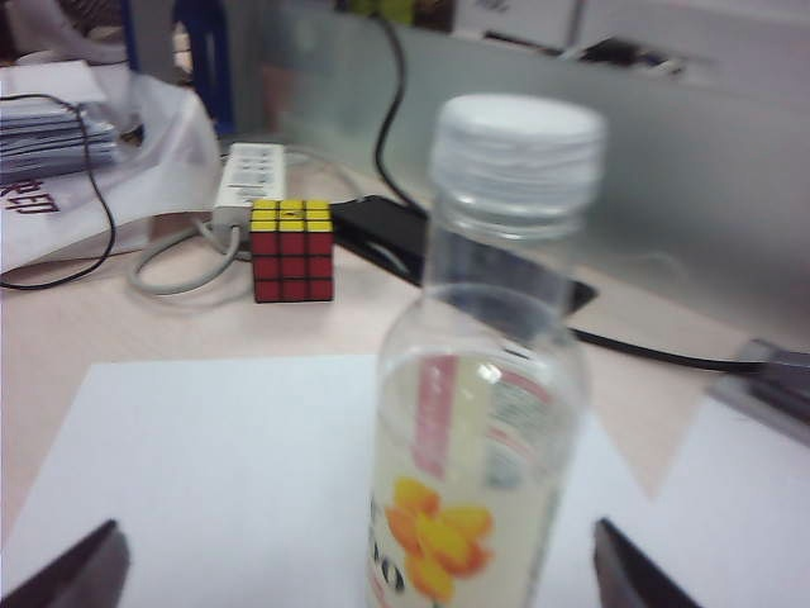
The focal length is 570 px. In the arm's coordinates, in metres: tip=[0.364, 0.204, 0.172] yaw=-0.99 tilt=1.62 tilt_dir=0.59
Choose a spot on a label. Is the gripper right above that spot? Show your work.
Label: at (465, 497)
Spot straight below the gripper: below the image
Error right in the image: about 0.026 m
Error up in the image: about 0.047 m
Image right, in the arm's axes = (cos(yaw), sin(yaw)) = (cos(-0.99), sin(-0.99)) = (0.549, -0.836)
Image up, in the arm's axes = (-sin(yaw), cos(yaw)) = (0.836, 0.549)
Move = error right * image right + error up * image up = 0.026 * (0.549, -0.836) + 0.047 * (0.836, 0.549) = (0.054, 0.004) m
Target = tip + move = (0.364, 0.204) + (0.054, 0.004) = (0.418, 0.208) m
Distance to move = sqrt(0.054^2 + 0.004^2) = 0.054 m
Lined up (within 0.02 m)? 0.054 >= 0.02, so no
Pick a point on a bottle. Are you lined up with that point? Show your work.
Bottle: at (482, 379)
Spot straight below the gripper: below the image
Error right in the image: about 0.027 m
Error up in the image: about 0.058 m
Image right, in the arm's axes = (cos(yaw), sin(yaw)) = (cos(-0.99), sin(-0.99)) = (0.549, -0.836)
Image up, in the arm's axes = (-sin(yaw), cos(yaw)) = (0.836, 0.549)
Move = error right * image right + error up * image up = 0.027 * (0.549, -0.836) + 0.058 * (0.836, 0.549) = (0.063, 0.009) m
Target = tip + move = (0.364, 0.204) + (0.063, 0.009) = (0.427, 0.213) m
Distance to move = sqrt(0.063^2 + 0.009^2) = 0.064 m
Lined up (within 0.02 m)? 0.064 >= 0.02, so no
